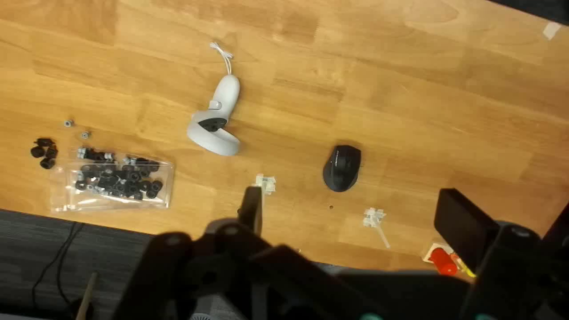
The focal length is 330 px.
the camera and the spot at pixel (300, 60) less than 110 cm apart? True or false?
True.
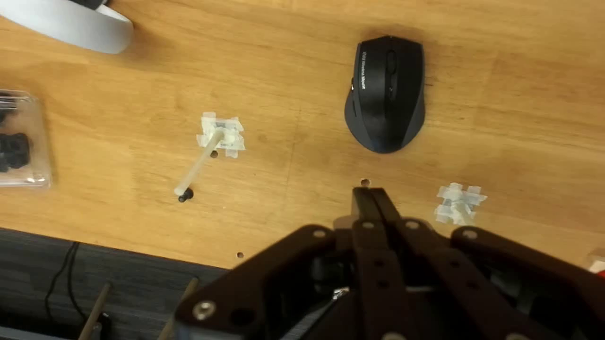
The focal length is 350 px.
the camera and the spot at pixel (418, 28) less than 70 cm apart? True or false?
True.
